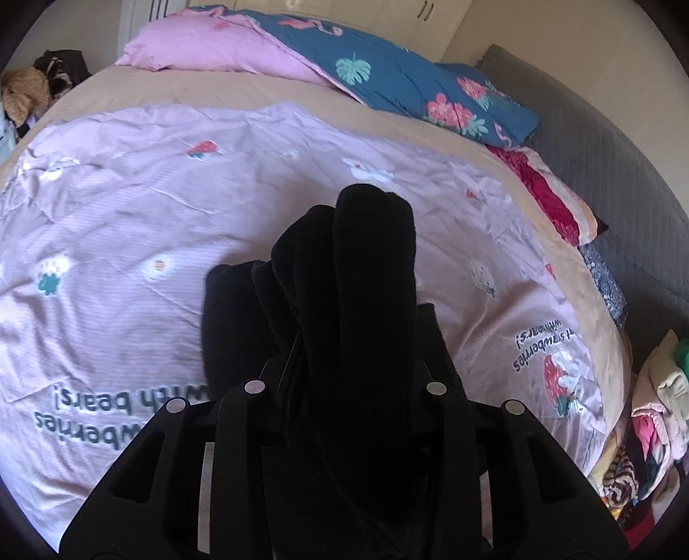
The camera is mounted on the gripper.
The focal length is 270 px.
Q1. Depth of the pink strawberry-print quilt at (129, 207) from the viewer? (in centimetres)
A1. 24.4 cm.

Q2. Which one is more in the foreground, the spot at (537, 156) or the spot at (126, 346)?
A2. The spot at (126, 346).

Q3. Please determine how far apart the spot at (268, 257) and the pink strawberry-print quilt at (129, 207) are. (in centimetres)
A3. 20.0 cm.

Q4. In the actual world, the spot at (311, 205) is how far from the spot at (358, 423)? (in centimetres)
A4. 31.0 cm.

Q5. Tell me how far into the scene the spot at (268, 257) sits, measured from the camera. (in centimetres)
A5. 28.0 cm.

